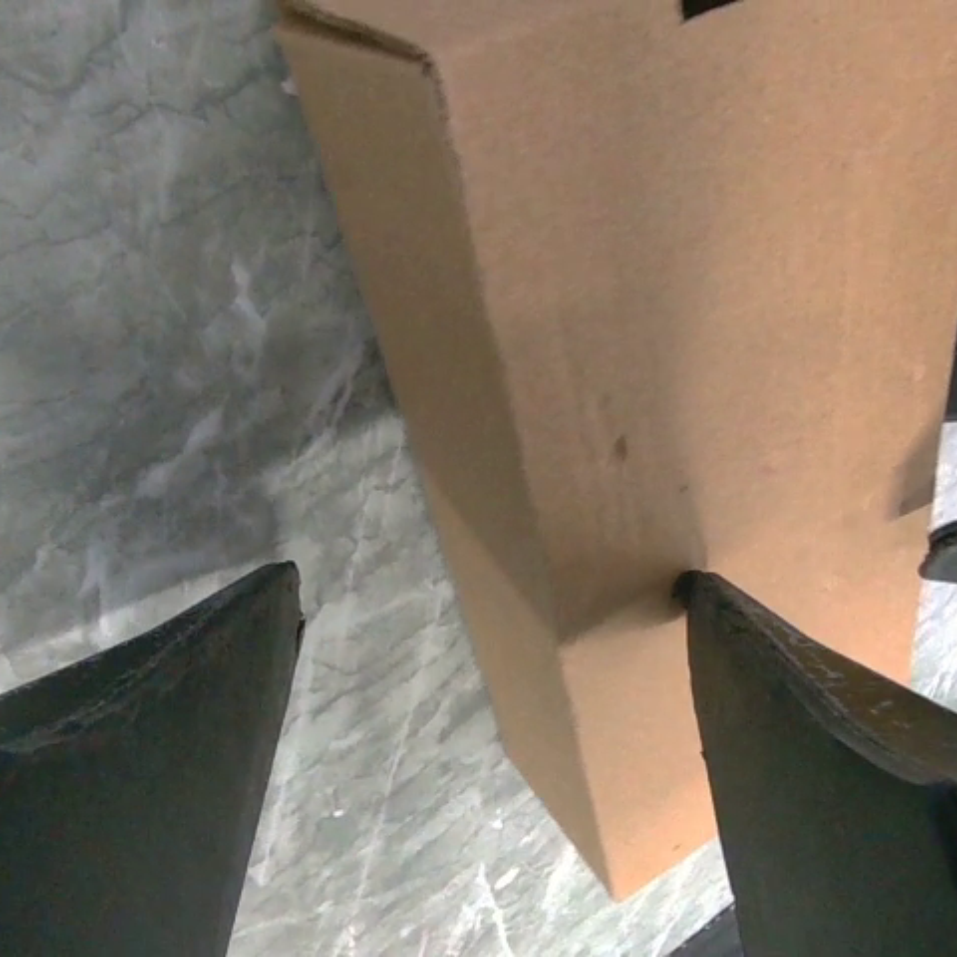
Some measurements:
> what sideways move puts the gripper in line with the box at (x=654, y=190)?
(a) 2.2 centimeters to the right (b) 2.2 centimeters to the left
(a) 2.2 centimeters to the right
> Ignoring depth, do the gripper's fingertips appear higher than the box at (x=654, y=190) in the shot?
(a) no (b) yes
(a) no
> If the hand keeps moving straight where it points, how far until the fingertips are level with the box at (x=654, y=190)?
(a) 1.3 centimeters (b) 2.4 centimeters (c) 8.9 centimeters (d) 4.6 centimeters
(a) 1.3 centimeters
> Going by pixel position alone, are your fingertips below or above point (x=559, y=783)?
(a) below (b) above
(b) above
